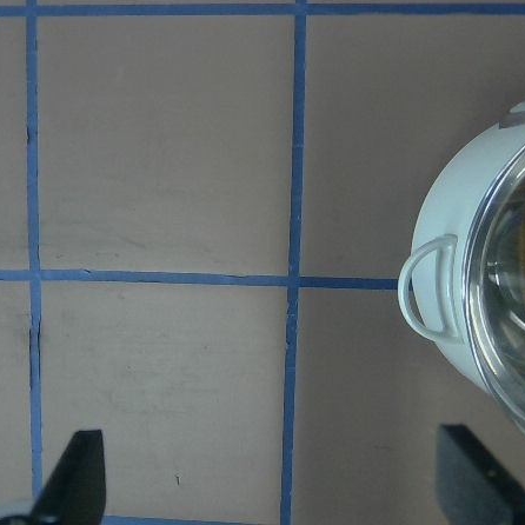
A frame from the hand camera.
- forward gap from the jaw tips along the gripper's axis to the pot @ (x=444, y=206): 24.6 centimetres.
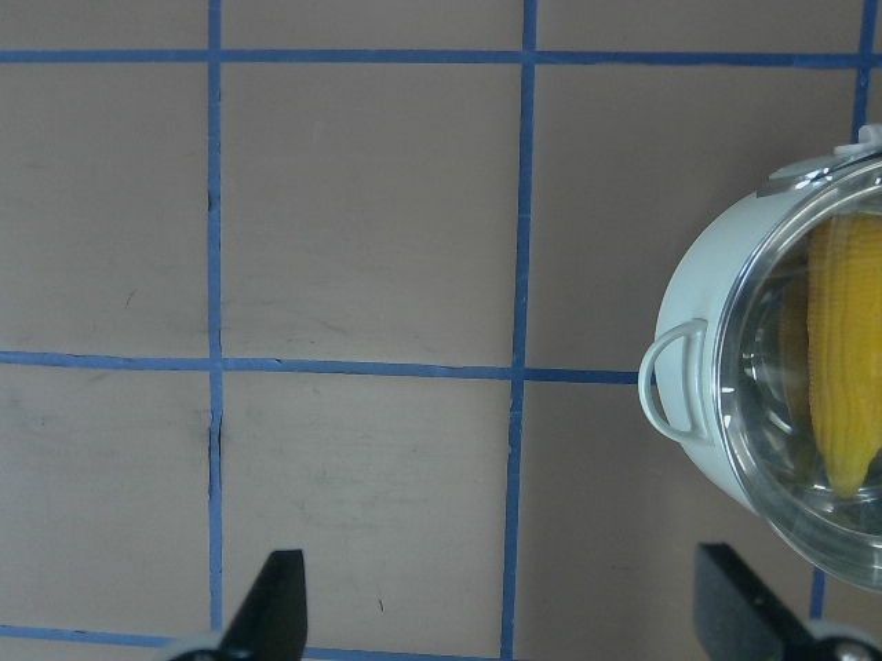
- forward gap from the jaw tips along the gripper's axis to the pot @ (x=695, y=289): 24.3 centimetres.
